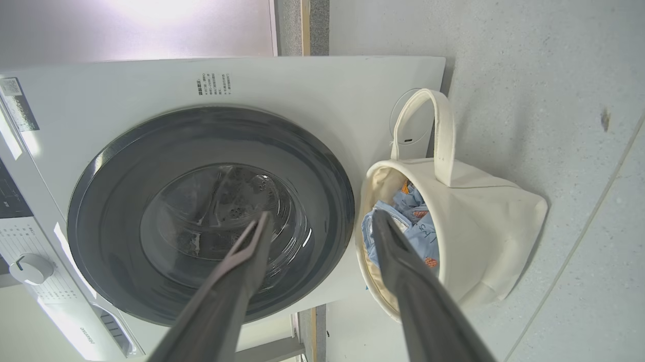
1. How far is the surface at 193,237 from where the picture was taken?
0.50 m
2. How far is the surface at 537,137 from where the picture was taken?
0.40 m
3. How far is the surface at 119,313 from where the picture was taken?
0.49 m
4. How far is the surface at 546,348 from where the picture was taken?
0.41 m
